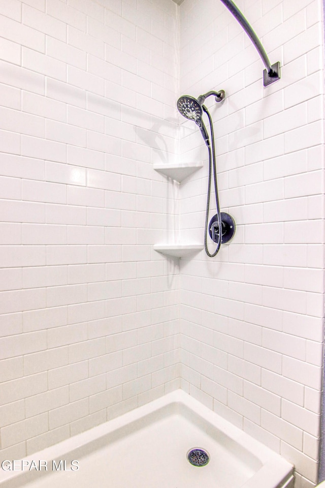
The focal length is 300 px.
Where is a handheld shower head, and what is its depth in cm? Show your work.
Location: (193, 113)
Opposite edges: (183, 95), (209, 145)
Size in pixels = √((209 − 183)² + (145 − 95)²) = 56 px
Physical size ≈ 23.3 cm
Depth = focal length × physical size ÷ size in pixels = 300 × 23.3 ÷ 56 = 124.8 cm
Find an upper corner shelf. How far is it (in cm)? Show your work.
Location: (177, 170)
Opposite edges: (155, 170), (202, 166)
Size in pixels = √((202 − 155)² + (170 − 166)²) = 47 px
Physical size ≈ 23.1 cm
Depth = focal length × physical size ÷ size in pixels = 300 × 23.1 ÷ 47 = 147.4 cm
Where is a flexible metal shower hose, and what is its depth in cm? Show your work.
Location: (216, 190)
Opposite edges: (203, 105), (213, 256)
Size in pixels = √((213 − 203)² + (256 − 105)²) = 151 px
Physical size ≈ 68.7 cm
Depth = focal length × physical size ÷ size in pixels = 300 × 68.7 ÷ 151 = 136.5 cm
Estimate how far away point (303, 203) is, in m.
1.068
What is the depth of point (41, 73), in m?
1.180
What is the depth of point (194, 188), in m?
1.514
